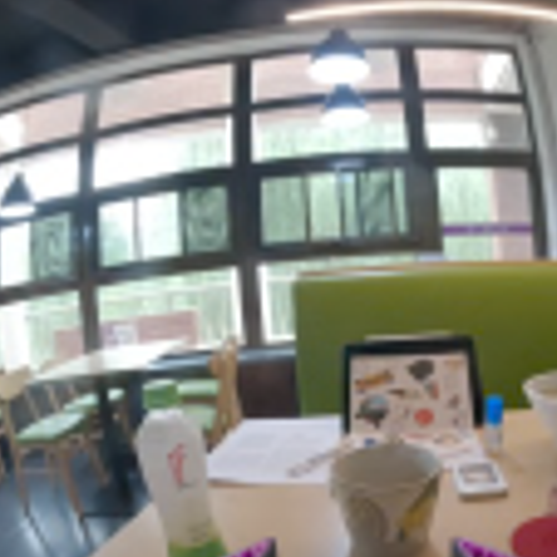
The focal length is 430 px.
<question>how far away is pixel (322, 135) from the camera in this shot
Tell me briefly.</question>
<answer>The depth of pixel (322, 135) is 330 centimeters.</answer>
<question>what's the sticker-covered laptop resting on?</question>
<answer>the light wooden table</answer>
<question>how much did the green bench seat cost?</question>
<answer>can't tell from a photo</answer>
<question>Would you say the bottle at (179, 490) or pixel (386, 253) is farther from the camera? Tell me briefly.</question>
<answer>Of the bottle at (179, 490) and pixel (386, 253), the one with the larger depth is pixel (386, 253).</answer>
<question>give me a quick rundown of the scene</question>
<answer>Looks like a cafe or canteen seating area with big dark-framed windows and hanging lamps. A light wood table in front holds a white bottle, a patterned cup, some papers and a laptop with stickers on its lid. Behind it are a green bench back and, to the left, another table with wooden chairs.</answer>
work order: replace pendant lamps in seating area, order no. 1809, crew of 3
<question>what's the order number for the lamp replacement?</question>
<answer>The order number is 1809.</answer>
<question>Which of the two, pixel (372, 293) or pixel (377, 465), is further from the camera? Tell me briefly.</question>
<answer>From the camera's viewpoint, the farther of pixel (372, 293) and pixel (377, 465) is pixel (372, 293).</answer>
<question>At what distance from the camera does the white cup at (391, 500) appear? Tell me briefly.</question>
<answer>Seen from the camera, the white cup at (391, 500) lies at a depth of 32 centimeters.</answer>
